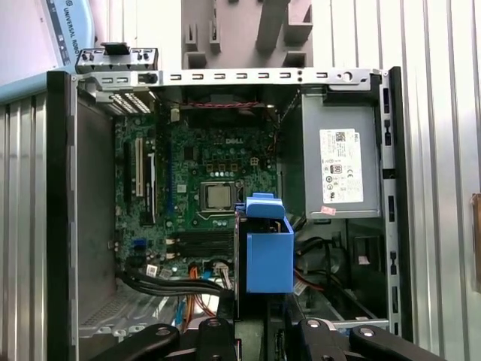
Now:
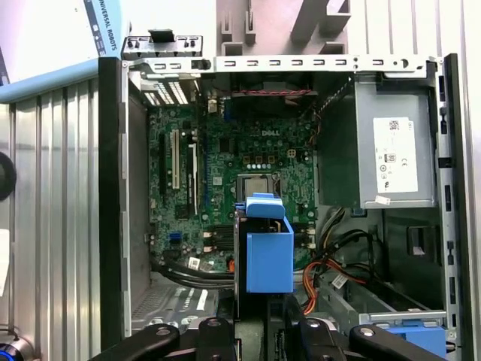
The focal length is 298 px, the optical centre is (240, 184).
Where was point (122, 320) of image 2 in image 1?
[69, 328]
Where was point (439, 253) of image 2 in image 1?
[383, 263]
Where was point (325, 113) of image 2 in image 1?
[285, 121]
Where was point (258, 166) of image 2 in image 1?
[221, 174]
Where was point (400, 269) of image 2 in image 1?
[359, 276]
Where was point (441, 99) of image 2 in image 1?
[385, 111]
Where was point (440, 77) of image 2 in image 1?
[385, 90]
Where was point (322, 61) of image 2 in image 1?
[267, 74]
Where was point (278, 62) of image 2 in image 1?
[223, 75]
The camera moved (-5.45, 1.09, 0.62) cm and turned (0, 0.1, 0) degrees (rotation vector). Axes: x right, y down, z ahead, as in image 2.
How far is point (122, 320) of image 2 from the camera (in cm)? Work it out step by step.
Same point in image 1: (69, 328)
Lens distortion: small
Without the rotation = (69, 328) rotated by (0, -0.1, 0) degrees = (68, 328)
Shift in x = 68 − 122 = -54 px
Pixels from centre = 68 − 240 = -172 px
Depth = (focal length × move right − pixels from centre × move ahead) ÷ shift = (298 × (-5.45) − (-172) × 0.62) ÷ (-54) = (-1624.1 − (-106.64)) ÷ (-54) = -1517.46 ÷ (-54) = 28.1 cm
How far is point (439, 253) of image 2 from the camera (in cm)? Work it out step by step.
Same point in image 1: (383, 263)
Lens distortion: small
Without the rotation = (383, 263) rotated by (0, -0.1, 0) degrees = (382, 263)
Shift in x = 382 − 439 = -57 px
Pixels from centre = 382 − 240 = 142 px
Depth = (focal length × move right − pixels from centre × move ahead) ÷ shift = (298 × (-5.45) − 142 × 0.62) ÷ (-57) = (-1624.1 − 88.04) ÷ (-57) = -1712.14 ÷ (-57) = 30.0 cm
